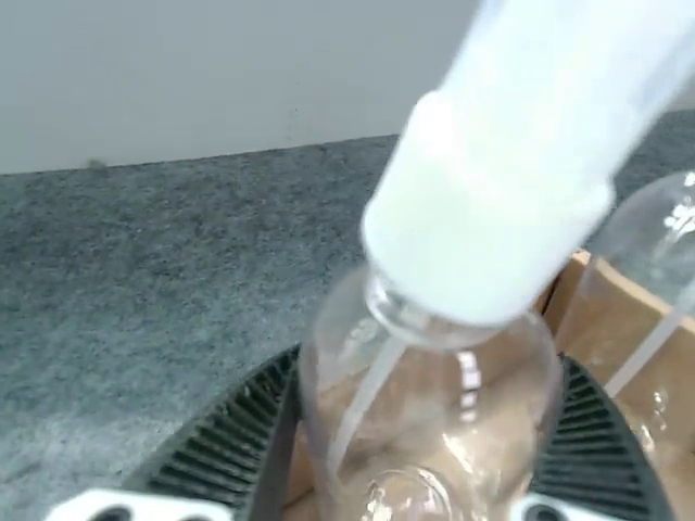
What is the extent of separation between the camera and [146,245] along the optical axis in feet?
0.73

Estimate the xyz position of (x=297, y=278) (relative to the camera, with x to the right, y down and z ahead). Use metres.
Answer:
(-0.027, 0.007, 0.208)

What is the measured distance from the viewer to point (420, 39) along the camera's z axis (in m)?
0.26

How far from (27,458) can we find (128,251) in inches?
3.71

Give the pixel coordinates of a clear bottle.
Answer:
(434,381)

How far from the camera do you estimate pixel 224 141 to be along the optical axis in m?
0.28

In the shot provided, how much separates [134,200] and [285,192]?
0.07 m

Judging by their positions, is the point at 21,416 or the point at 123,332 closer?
the point at 21,416

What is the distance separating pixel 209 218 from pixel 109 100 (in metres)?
0.08

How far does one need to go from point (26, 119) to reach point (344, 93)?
0.16 m

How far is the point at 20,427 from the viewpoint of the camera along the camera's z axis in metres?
0.16

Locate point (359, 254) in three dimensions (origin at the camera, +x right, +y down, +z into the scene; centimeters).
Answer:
(0.0, -0.3, 21.9)

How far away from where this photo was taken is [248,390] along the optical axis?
0.329ft

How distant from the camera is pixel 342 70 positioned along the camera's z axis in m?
0.26

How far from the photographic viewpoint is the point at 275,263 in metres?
0.21

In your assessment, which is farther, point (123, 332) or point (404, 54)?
point (404, 54)

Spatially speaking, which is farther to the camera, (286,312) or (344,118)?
(344,118)

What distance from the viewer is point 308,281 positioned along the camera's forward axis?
0.21 metres
